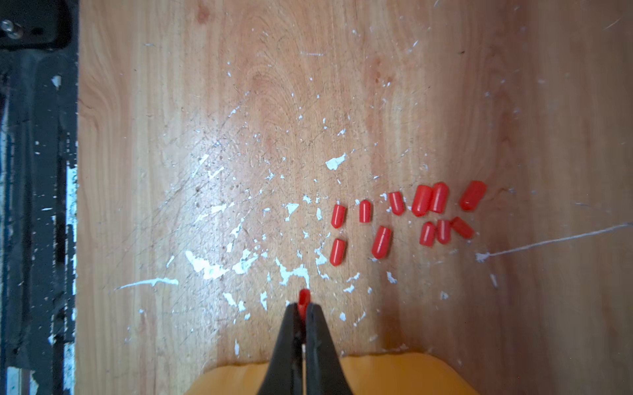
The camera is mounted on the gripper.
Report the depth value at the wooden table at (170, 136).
19.9 cm
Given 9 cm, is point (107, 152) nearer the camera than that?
No
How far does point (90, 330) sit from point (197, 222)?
12.4 cm
